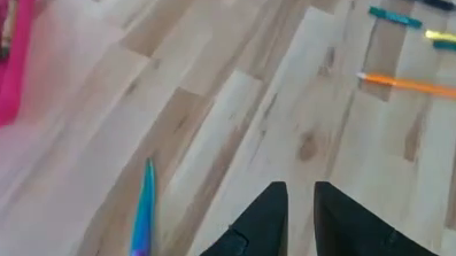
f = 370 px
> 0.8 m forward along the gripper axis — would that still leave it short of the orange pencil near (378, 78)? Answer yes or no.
no
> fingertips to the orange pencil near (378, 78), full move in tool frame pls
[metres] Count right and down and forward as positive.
[0.119, 0.031, 0.349]
